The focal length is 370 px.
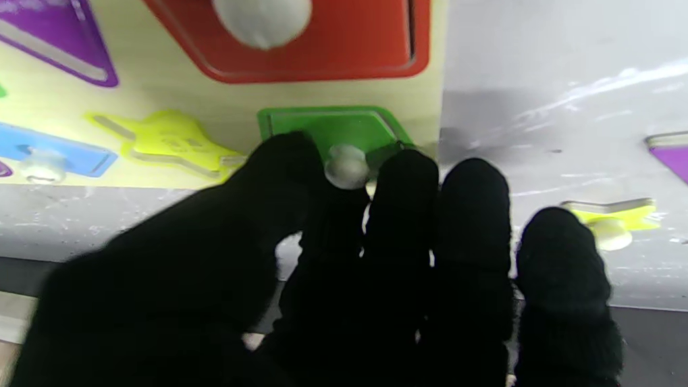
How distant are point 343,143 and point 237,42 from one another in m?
0.041

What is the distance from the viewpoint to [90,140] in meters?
0.121

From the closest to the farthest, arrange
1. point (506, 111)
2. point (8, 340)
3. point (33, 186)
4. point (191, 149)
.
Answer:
1. point (506, 111)
2. point (191, 149)
3. point (33, 186)
4. point (8, 340)

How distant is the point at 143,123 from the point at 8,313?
1.989 feet

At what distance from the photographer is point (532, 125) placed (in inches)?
3.93

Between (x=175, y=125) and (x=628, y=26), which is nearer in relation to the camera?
(x=628, y=26)

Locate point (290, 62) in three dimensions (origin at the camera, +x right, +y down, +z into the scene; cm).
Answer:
(-1.1, -2.7, 7.7)

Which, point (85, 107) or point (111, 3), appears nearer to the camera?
point (111, 3)

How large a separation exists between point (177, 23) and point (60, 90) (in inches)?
1.97

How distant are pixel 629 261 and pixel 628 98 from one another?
0.177 meters

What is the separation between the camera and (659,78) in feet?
0.259

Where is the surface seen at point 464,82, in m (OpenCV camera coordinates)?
(0.028, -0.025, 0.086)

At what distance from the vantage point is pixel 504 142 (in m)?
0.108

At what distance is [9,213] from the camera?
0.260 meters

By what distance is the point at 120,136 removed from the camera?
0.116 metres

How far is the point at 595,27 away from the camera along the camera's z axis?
0.227 ft

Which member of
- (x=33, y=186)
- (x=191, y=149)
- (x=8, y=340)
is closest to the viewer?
(x=191, y=149)

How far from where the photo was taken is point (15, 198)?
0.224 meters

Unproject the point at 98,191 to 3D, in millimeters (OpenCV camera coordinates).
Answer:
(-130, -1, 190)

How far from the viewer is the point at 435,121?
0.306 feet

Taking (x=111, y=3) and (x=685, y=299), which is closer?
(x=111, y=3)

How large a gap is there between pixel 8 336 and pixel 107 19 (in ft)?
2.090

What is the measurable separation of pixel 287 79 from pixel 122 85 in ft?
0.141
